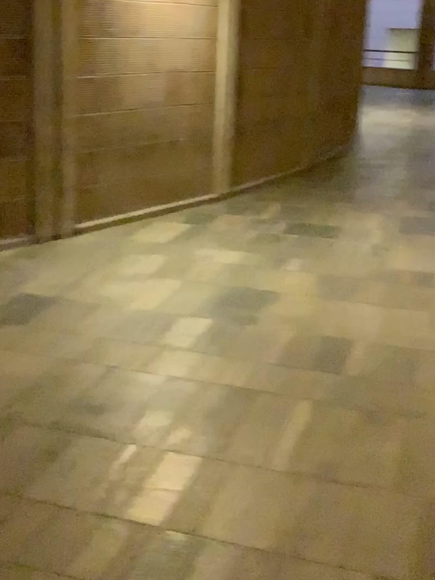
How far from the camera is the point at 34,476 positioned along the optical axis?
2853mm

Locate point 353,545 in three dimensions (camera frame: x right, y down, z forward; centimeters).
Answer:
(38, 72, 257)

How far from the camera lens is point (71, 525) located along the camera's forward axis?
2594 mm

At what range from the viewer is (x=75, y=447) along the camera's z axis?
3.06 m

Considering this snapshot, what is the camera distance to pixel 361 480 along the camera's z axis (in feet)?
9.61

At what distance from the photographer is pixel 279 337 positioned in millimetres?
4203

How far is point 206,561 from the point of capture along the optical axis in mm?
2461

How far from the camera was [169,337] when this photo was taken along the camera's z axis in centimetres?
415

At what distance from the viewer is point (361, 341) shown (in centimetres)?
420

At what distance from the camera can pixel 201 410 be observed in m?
3.38
